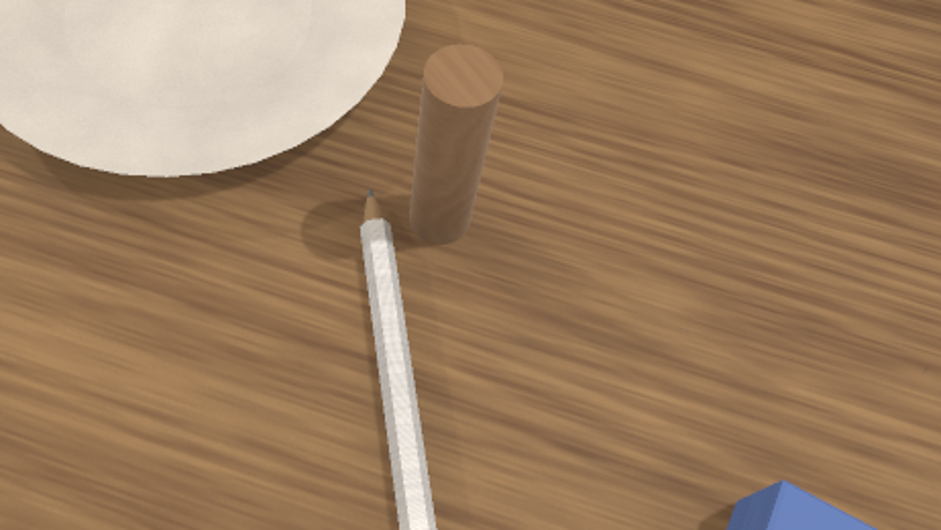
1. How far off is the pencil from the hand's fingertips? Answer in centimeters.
11.2
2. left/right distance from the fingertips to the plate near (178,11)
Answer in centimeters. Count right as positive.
-9.2
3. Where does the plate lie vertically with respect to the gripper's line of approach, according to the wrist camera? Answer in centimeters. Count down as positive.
-14.6
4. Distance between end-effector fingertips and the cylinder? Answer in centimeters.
12.9
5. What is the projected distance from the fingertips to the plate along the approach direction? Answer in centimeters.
18.8
